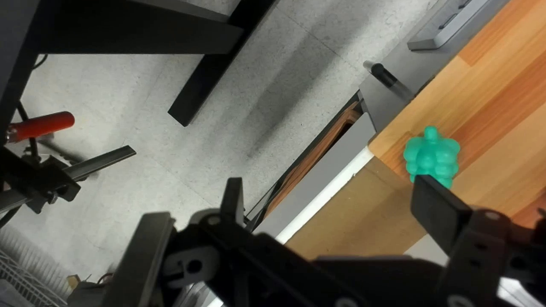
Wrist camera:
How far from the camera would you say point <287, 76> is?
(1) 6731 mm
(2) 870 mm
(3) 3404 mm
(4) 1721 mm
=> (2) 870 mm
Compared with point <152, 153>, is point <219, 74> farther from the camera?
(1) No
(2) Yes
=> (1) No
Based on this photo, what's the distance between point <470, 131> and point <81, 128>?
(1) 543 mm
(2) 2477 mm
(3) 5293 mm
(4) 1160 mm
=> (4) 1160 mm
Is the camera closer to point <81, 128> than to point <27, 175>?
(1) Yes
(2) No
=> (2) No
